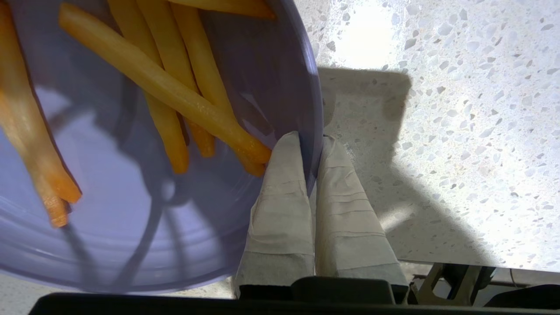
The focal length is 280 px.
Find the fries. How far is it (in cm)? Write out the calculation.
Position in the image: (175, 96)
Edges: (154, 96), (170, 75)
Apparent size = √((170 − 154)² + (96 − 75)²) = 26 px
Real size ≈ 1.2 cm
Distance = focal length × real size ÷ apparent size = 280 × 1.2 ÷ 26 = 12.9 cm
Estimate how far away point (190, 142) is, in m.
0.149
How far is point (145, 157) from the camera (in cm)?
15.5
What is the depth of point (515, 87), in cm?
12.2
